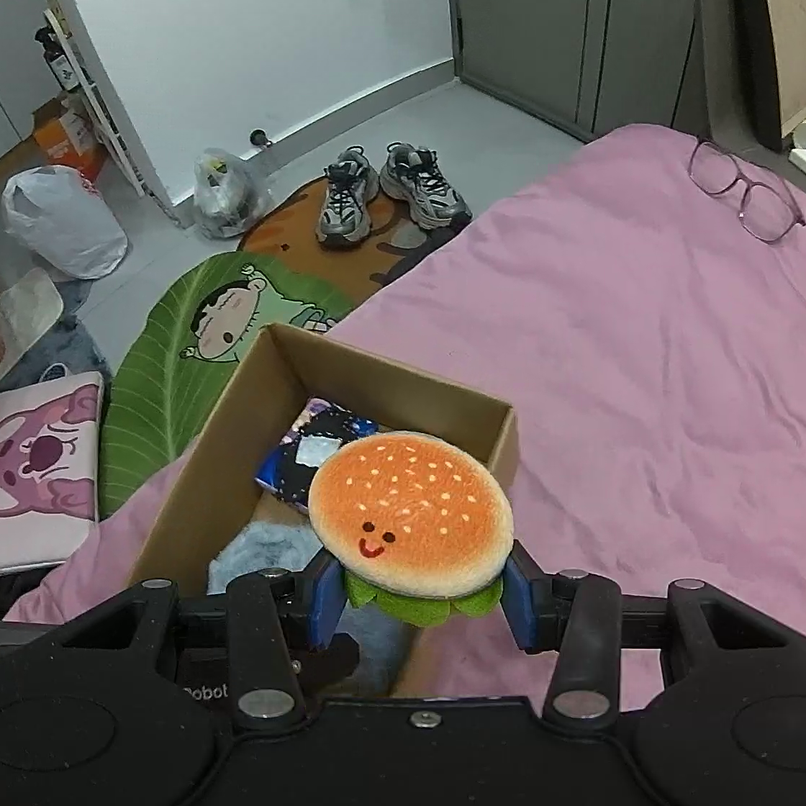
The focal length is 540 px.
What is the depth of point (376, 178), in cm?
113.1
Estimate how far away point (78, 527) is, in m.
0.758
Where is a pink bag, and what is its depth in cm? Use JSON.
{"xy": [36, 478], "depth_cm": 77.7}
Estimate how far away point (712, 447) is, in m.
0.341
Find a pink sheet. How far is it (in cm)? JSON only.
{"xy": [698, 414], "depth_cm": 35.4}
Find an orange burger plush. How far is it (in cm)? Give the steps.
Pixel: (410, 514)
Endpoints: (308, 504), (509, 551)
Apparent span = sqrt((509 - 308)**2 + (551 - 504)**2) = 206 px
Actual span ~ 5.0 cm
Depth = focal length * actual span / apparent span = 540 * 5.0 / 206 = 13.1 cm
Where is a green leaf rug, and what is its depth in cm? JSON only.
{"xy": [158, 378], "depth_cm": 97.8}
